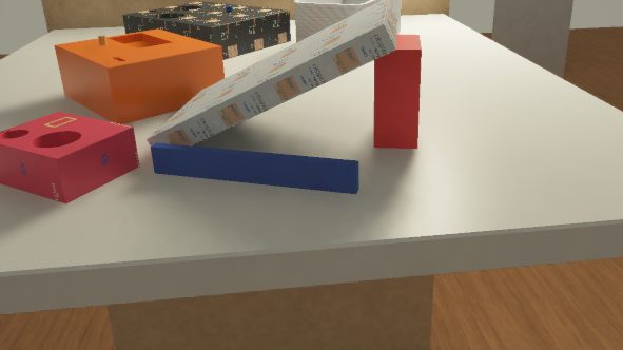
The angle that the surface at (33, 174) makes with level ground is 90°.
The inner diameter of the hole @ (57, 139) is 3.4 cm.
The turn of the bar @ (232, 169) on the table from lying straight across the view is 17°.
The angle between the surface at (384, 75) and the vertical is 0°.
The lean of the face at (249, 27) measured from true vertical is 0°.
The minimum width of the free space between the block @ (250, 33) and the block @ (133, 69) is 7.7 cm.
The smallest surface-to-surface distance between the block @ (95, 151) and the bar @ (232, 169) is 1.9 cm.
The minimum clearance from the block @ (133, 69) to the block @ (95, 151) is 6.2 cm.
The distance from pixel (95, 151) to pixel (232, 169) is 10.1 cm.
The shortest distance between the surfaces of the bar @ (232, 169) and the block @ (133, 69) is 12.5 cm.
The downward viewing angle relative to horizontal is 26°.
